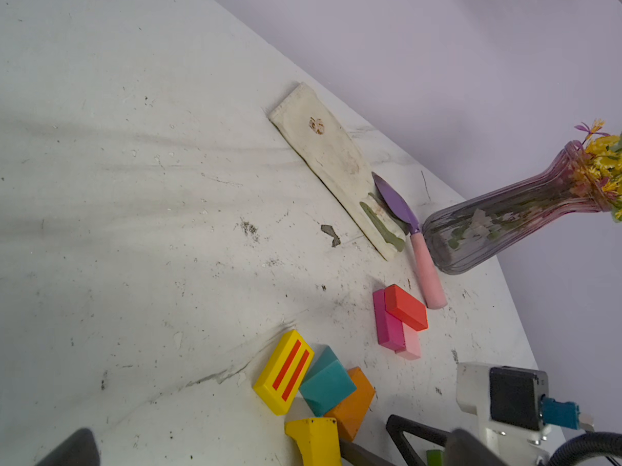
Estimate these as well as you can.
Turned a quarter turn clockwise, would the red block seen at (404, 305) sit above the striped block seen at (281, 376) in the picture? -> No
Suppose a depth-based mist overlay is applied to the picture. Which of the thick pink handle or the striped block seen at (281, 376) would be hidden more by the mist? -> The thick pink handle
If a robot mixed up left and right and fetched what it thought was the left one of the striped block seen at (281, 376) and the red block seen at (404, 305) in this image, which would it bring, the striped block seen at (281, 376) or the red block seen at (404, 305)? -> The red block
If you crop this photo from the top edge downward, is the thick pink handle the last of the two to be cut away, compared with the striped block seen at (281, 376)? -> No
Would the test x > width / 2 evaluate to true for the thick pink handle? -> Yes
